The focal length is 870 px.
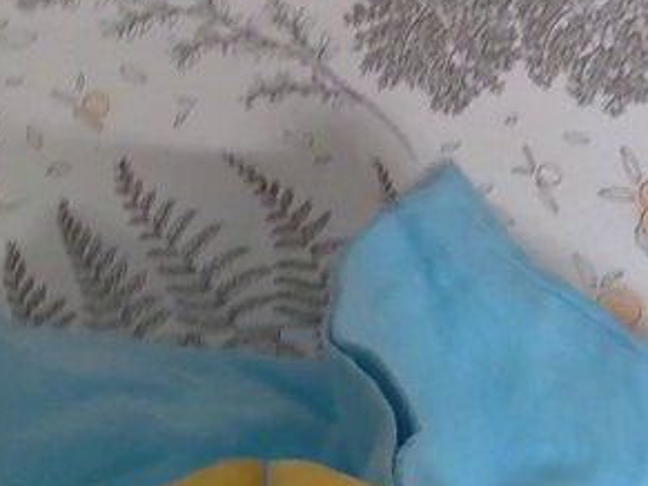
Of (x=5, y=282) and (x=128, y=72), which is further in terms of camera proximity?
(x=128, y=72)

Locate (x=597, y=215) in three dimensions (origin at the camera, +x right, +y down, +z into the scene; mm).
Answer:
(77, -8, 254)

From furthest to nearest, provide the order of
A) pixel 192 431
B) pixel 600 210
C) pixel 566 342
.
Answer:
pixel 600 210 → pixel 566 342 → pixel 192 431

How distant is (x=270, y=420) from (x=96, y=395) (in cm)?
4.3

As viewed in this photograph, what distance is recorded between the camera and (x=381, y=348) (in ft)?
0.732

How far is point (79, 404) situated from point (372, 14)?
143 mm

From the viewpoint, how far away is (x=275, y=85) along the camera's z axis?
0.252 metres

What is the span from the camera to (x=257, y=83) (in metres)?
0.251

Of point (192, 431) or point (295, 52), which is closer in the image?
point (192, 431)

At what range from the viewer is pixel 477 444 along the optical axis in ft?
0.742

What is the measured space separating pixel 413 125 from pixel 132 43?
3.38 inches

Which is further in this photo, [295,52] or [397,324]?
[295,52]

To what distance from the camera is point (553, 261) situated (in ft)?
0.813

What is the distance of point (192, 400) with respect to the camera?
0.215m

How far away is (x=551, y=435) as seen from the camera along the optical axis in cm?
22.9

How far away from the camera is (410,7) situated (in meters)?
0.266

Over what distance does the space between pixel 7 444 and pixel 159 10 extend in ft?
0.431

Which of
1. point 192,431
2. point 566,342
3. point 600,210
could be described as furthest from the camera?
point 600,210

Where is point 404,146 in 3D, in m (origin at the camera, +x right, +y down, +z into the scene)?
(0.023, -0.028, 0.252)

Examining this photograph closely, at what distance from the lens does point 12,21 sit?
246mm

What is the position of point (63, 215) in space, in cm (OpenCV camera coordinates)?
(-7.1, -0.8, 23.2)

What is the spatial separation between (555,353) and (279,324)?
0.237 feet

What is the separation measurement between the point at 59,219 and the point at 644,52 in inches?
7.22
